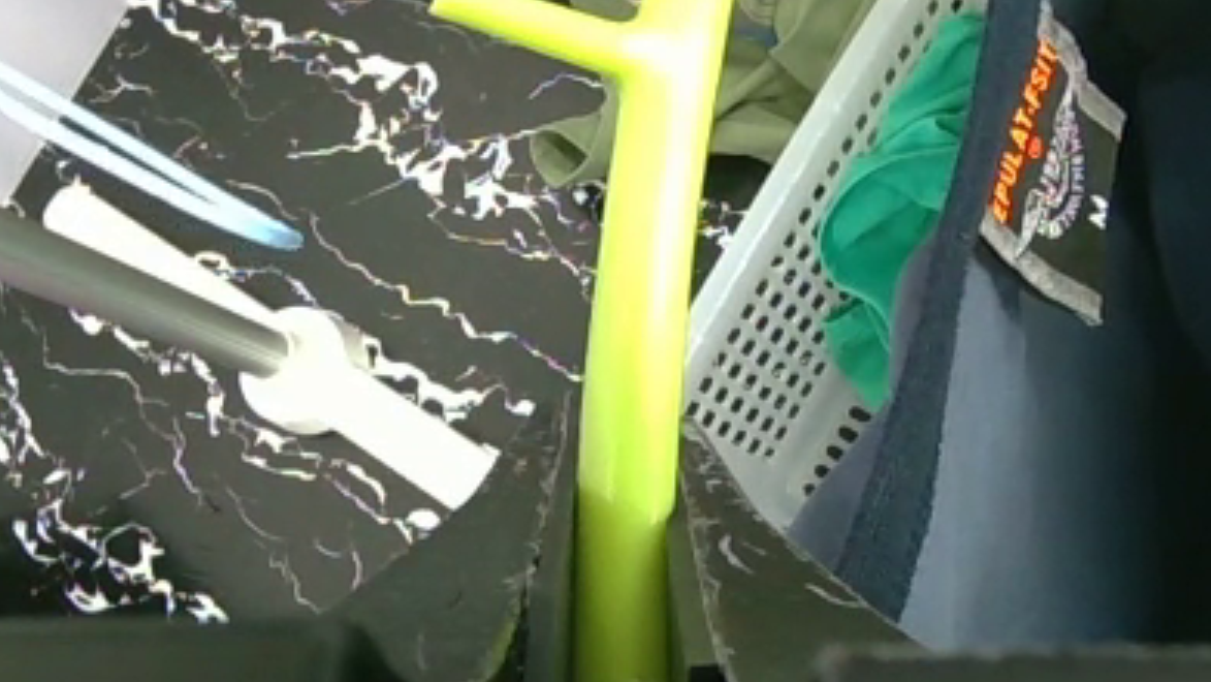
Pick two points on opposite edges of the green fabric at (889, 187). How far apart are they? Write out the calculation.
Real span ≈ 14.0 cm
Edges: (836, 368), (935, 36)
Apparent span = √((935 - 836)² + (368 - 36)²) = 346 px
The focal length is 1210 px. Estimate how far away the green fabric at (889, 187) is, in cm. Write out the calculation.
Distance from the camera = focal length · real span / apparent span = 1210 · 14.0 / 346 = 49.0 cm
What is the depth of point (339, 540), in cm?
57.7
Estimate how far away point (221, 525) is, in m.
0.598
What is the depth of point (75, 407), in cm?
64.4
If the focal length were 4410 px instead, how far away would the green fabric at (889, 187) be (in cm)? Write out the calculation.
Distance from the camera = focal length · real span / apparent span = 4410 · 14.0 / 346 = 178.4 cm
